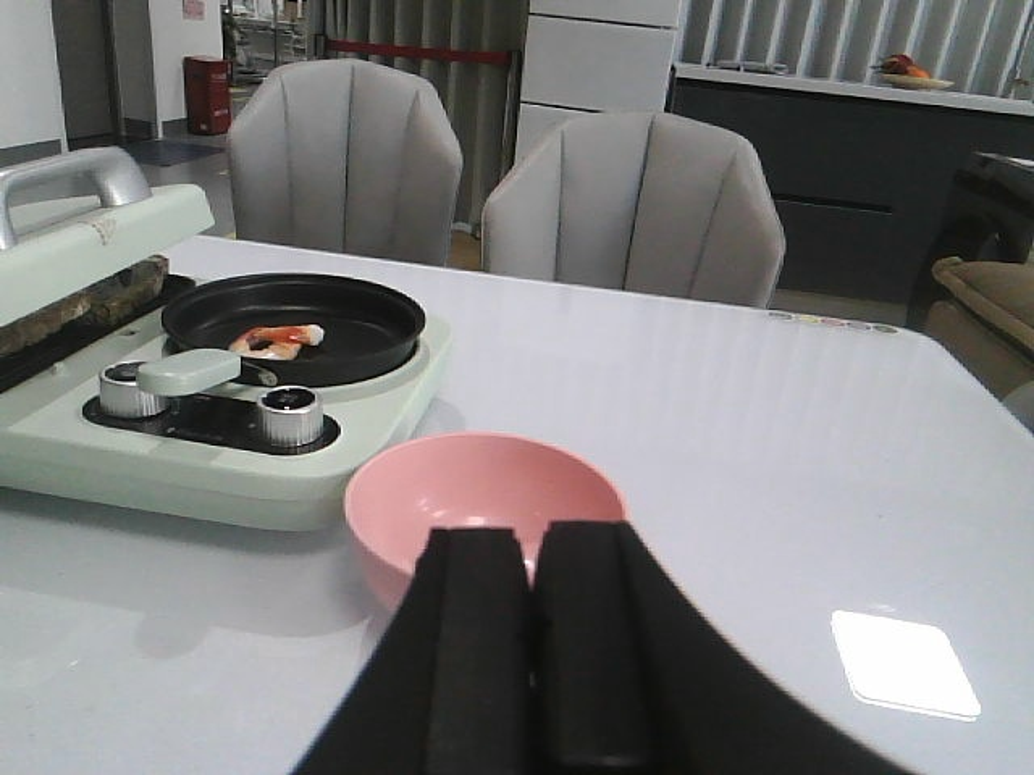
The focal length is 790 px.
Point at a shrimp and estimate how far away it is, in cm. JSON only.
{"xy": [275, 343], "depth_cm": 50.1}
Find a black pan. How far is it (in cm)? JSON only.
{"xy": [372, 322], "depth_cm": 57.9}
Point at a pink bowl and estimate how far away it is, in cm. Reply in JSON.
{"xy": [449, 480], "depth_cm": 41.6}
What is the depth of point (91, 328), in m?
0.507
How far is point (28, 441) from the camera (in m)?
0.391
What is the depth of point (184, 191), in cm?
56.0
